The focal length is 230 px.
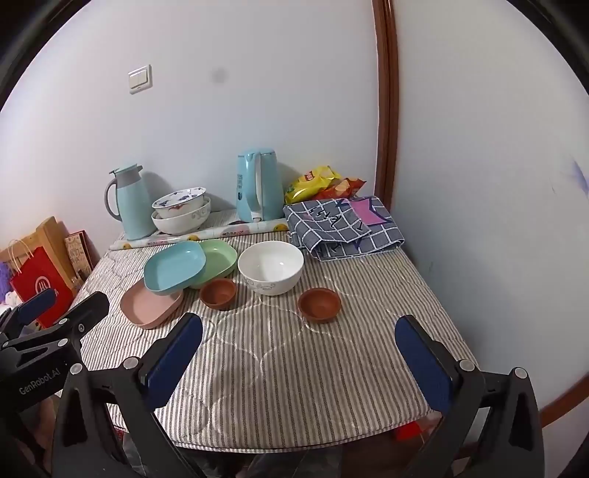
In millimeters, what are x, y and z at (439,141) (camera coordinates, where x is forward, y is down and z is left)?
(442, -274, -352)

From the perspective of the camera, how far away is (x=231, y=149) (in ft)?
2.132

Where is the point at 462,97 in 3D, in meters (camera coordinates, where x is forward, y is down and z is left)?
(0.310, -0.333, -0.357)

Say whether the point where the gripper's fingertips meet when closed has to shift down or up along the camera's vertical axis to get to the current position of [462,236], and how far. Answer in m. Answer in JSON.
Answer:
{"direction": "up", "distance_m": 0.069}

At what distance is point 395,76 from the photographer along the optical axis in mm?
510

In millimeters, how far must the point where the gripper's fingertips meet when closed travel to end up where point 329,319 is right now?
234

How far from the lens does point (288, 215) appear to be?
559mm

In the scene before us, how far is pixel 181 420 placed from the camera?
21.7 centimetres

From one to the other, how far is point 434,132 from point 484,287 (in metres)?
0.397

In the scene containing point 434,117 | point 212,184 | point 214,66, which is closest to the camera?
point 434,117

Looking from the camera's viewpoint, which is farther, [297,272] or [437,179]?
[437,179]

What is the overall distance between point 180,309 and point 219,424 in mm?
240

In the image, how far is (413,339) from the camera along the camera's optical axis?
0.084 m

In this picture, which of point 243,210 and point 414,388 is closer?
point 414,388

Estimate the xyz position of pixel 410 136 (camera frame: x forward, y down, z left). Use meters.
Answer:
(0.566, -0.344, -0.337)

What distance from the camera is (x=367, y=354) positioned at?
0.311m

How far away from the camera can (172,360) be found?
72 mm

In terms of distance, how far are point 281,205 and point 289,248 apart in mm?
229

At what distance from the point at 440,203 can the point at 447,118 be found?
0.221 meters

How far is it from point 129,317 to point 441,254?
74.7 cm

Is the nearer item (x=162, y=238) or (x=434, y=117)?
(x=434, y=117)

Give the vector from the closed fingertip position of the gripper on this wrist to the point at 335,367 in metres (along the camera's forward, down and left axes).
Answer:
(0.168, 0.136, -0.053)

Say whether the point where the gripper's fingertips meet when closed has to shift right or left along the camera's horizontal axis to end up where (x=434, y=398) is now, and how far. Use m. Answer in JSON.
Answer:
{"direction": "right", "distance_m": 0.050}

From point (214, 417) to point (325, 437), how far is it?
149mm

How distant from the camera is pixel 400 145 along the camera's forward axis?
634 mm

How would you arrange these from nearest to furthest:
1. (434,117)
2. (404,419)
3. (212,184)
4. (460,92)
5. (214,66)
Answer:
(404,419) < (460,92) < (434,117) < (214,66) < (212,184)

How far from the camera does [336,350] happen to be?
1.055 feet
